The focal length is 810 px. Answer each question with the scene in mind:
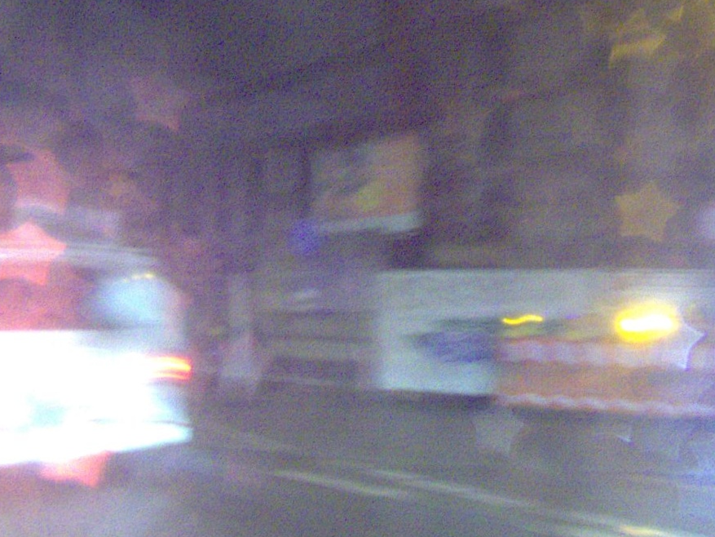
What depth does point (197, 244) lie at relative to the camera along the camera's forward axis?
32.7 m

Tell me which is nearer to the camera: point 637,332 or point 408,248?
point 637,332

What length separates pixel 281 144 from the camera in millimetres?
28499

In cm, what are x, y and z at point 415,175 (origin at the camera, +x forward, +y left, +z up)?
(1690, -121, 186)

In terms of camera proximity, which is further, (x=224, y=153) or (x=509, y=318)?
(x=224, y=153)

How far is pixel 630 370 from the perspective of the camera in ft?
34.3

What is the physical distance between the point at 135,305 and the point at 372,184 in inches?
415

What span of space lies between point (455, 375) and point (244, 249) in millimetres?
19726

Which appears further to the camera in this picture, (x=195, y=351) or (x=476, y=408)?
(x=476, y=408)

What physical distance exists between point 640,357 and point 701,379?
809 mm

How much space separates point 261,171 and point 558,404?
1899 centimetres

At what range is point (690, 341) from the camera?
10.2m

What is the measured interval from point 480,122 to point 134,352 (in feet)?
60.1

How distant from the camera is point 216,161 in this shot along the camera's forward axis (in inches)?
1242

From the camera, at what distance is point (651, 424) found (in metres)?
10.2

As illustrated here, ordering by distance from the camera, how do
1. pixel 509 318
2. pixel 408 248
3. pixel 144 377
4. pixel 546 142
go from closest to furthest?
pixel 144 377 → pixel 509 318 → pixel 408 248 → pixel 546 142

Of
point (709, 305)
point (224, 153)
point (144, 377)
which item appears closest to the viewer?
point (144, 377)

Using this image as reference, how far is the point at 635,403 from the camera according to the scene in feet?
33.8

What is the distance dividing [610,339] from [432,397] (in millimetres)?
3018

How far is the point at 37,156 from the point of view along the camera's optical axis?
41800 mm

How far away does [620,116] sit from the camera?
77.2ft

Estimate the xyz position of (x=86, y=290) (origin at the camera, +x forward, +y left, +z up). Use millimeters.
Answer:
(6160, 2001, -156)

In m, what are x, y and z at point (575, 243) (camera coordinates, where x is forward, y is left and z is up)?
(19.59, -5.35, 0.59)
